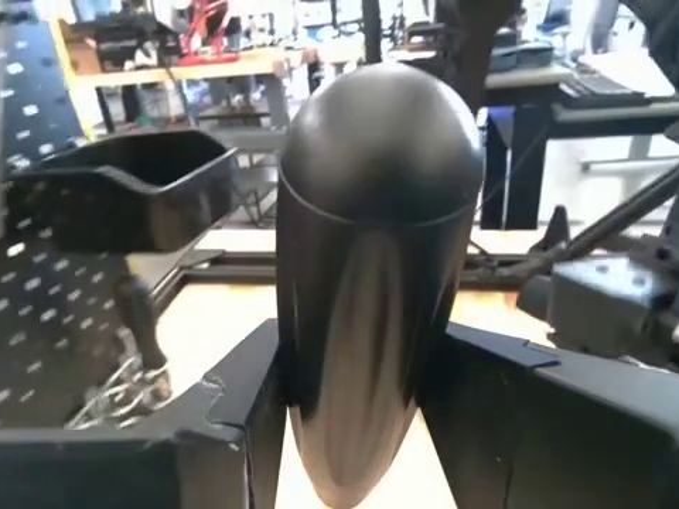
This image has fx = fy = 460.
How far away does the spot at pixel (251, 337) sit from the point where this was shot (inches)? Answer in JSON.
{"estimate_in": 3.5}
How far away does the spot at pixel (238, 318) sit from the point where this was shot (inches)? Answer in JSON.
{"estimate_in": 24.0}
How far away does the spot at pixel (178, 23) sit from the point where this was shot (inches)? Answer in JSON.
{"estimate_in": 81.1}
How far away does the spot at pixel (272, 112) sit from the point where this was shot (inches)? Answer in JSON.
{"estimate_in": 83.6}
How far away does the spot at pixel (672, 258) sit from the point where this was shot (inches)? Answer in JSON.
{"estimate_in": 9.6}
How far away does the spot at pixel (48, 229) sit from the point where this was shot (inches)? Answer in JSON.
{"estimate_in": 10.7}
